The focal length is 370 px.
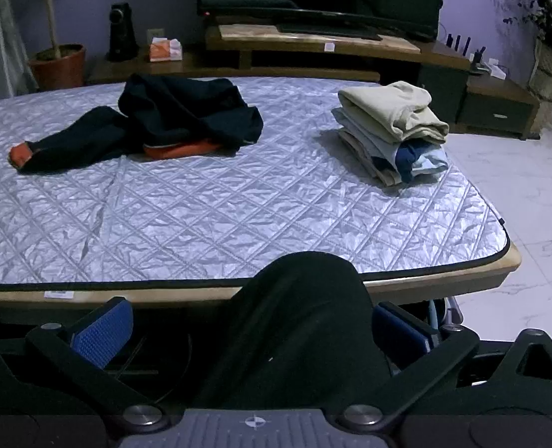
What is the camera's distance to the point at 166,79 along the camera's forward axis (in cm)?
67.7

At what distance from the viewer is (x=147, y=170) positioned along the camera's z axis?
23.89 inches

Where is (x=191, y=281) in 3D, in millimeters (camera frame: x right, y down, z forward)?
(-101, 70, 447)

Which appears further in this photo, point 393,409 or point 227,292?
point 227,292

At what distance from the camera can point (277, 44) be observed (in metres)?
1.300

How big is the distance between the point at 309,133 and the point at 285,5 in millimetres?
940

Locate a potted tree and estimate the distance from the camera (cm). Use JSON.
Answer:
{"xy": [57, 66], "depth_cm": 116.0}

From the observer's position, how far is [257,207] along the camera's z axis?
55.9 cm

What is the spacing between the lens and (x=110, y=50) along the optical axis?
54.37 inches

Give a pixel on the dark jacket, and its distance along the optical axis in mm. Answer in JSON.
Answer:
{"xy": [176, 119], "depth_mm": 630}

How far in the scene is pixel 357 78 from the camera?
57.29 inches

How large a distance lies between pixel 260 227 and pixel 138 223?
0.173 m

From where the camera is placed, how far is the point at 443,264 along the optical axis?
1.655 feet

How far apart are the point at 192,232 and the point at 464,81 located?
1595 mm

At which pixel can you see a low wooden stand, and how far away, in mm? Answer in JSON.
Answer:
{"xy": [336, 49], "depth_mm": 1358}

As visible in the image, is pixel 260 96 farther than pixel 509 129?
No

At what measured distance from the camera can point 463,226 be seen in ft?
1.866

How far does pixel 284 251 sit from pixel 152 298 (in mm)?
179

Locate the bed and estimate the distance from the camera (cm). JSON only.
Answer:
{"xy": [206, 244], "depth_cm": 49.5}

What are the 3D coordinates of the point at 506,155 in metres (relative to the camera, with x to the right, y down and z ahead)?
(1.188, -0.343, 1.655)

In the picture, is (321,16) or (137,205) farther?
(321,16)
